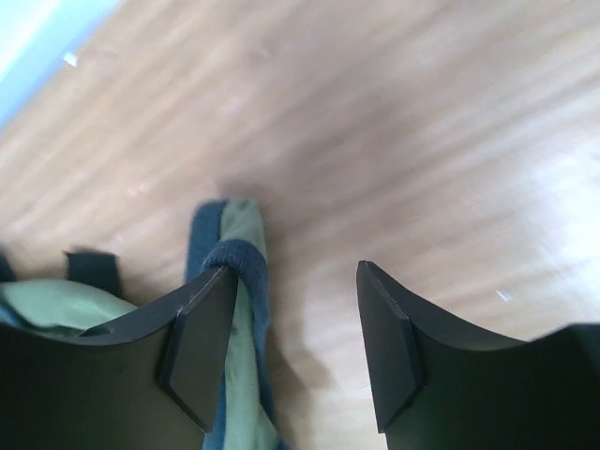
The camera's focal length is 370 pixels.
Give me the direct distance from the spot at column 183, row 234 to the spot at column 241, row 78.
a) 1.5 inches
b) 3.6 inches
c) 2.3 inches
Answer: b
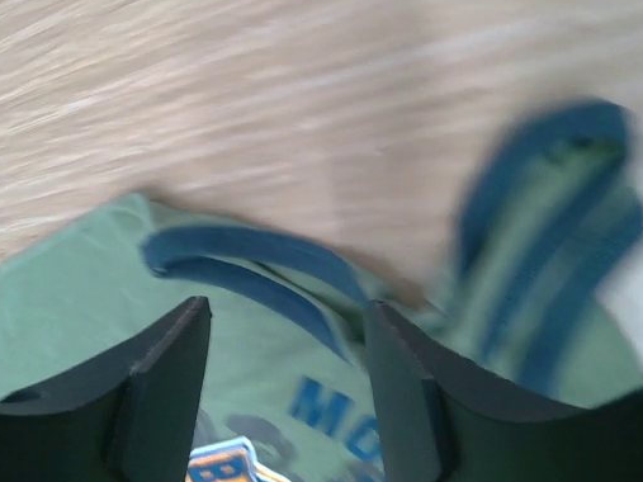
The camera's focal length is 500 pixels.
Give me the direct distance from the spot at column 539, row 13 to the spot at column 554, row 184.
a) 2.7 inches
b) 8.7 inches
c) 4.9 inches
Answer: a
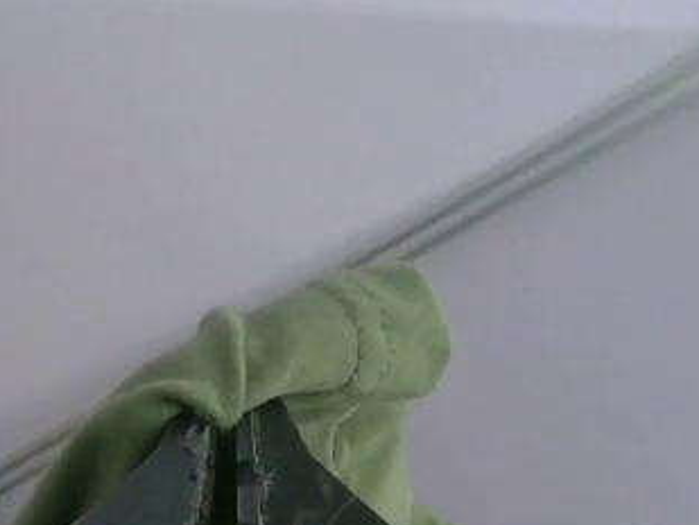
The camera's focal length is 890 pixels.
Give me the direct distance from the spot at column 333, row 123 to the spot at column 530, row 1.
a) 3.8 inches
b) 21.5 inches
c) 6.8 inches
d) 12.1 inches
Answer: c
